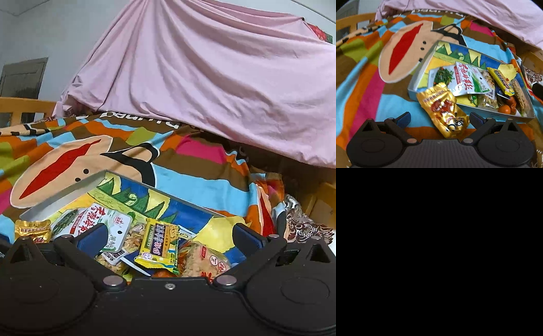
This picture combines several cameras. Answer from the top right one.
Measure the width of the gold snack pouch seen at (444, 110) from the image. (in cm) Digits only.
5.0
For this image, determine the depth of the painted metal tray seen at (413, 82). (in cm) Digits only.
19.1
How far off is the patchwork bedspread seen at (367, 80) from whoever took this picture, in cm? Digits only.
16.0
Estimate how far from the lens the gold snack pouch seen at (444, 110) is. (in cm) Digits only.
14.8
